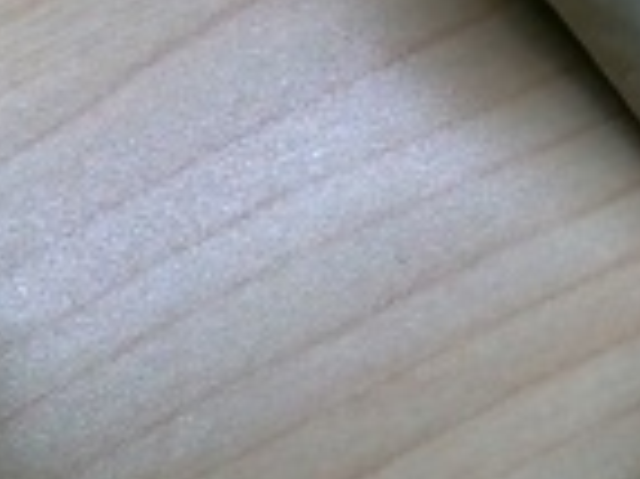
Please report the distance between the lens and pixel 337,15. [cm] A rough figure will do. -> 11 cm
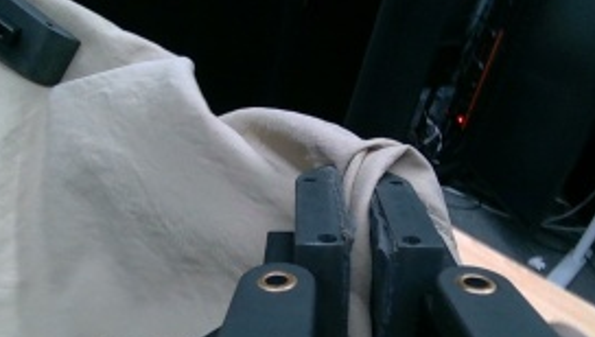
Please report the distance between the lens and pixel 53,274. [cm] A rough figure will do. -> 16 cm
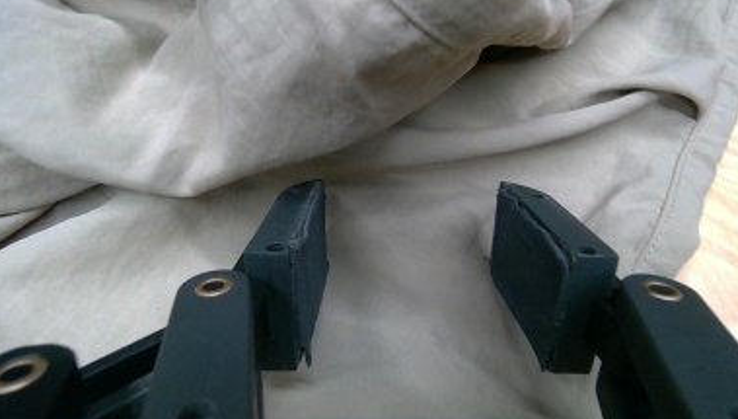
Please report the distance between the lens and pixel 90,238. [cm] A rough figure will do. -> 10 cm
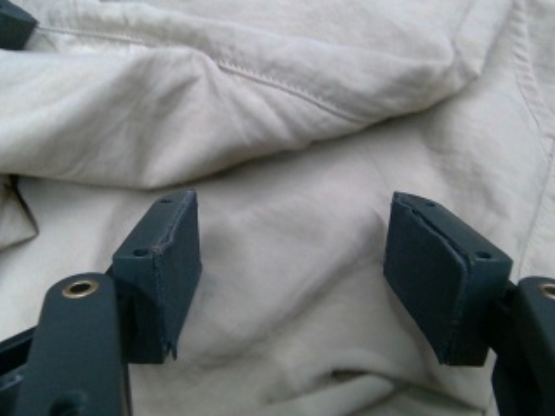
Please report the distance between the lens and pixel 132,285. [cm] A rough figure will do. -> 6 cm
